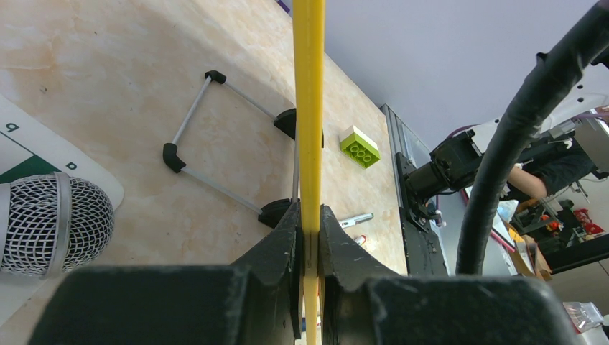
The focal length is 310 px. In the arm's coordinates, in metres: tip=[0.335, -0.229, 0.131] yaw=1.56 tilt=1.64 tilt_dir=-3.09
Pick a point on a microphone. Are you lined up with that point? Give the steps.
Microphone: at (56, 208)
Going straight down, the gripper lands at: (199, 293)
Gap right in the picture ≈ -0.093 m
Gap up in the picture ≈ -0.009 m (measured parallel to the ground, though from here the point appears above the landing spot)
Picture right, in the arm's axes = (cos(yaw), sin(yaw)) = (cos(1.56), sin(1.56)) = (0.011, 1.000)
Picture up, in the arm's axes = (-sin(yaw), cos(yaw)) = (-1.000, 0.011)
Move = gap right * picture right + gap up * picture up = -0.093 * (0.011, 1.000) + (-0.009) * (-1.000, 0.011) = (0.008, -0.093) m
Target = tip + move = (0.335, -0.229) + (0.008, -0.093) = (0.343, -0.322) m
Length of the move = sqrt(0.008^2 + (-0.093)^2) = 0.093 m
Lined up (within 0.02 m)? 0.093 >= 0.02, so no
